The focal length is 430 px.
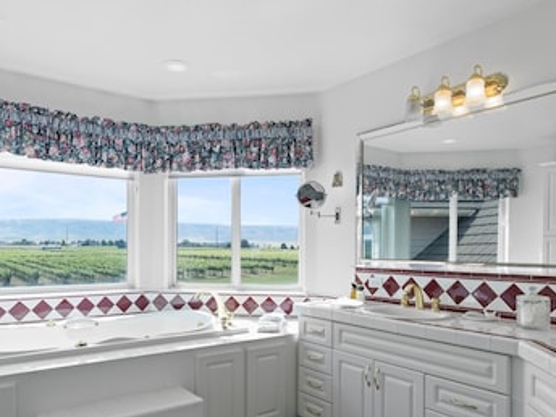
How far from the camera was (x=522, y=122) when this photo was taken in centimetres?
248

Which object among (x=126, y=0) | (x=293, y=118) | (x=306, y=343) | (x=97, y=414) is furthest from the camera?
(x=293, y=118)

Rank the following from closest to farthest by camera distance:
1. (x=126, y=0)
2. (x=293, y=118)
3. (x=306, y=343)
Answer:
(x=126, y=0), (x=306, y=343), (x=293, y=118)

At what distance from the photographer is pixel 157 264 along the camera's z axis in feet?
11.9

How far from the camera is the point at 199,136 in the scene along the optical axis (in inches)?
141

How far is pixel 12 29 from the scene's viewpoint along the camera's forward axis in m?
2.55

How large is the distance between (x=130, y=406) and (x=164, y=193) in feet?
6.67

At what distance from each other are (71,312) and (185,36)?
6.98 feet

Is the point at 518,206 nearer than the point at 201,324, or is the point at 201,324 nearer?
the point at 518,206

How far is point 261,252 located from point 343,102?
134 cm

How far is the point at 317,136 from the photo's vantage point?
11.7 feet

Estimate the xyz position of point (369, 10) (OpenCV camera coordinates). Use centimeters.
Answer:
(46, -102, 247)

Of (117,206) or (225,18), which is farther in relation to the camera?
(117,206)

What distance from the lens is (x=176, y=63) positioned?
3053 millimetres

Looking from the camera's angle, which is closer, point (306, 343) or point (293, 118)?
point (306, 343)

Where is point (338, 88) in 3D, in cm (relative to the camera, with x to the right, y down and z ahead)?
(44, -89, 347)

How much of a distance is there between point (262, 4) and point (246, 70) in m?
0.83

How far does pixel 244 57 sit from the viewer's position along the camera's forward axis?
9.81 ft

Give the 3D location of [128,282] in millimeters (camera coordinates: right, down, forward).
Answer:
(-1302, 642, 3620)

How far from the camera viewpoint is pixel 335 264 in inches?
132

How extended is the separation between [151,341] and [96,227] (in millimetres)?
1552

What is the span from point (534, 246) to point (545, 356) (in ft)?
2.80

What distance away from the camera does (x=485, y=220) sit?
101 inches
